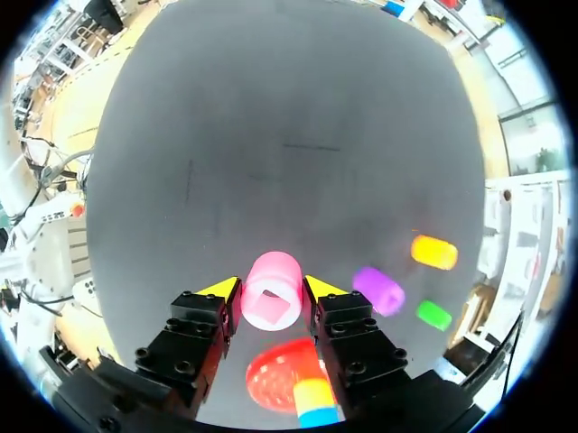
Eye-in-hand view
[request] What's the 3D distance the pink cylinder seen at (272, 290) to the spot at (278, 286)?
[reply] 0.4 cm
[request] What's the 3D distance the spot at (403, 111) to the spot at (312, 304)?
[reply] 23.9 cm
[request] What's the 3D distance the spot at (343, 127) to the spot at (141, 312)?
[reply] 33.9 cm
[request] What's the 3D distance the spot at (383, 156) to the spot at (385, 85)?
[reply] 10.3 cm
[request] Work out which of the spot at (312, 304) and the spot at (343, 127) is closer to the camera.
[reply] the spot at (312, 304)
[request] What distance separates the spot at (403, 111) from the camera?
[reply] 17.7 cm
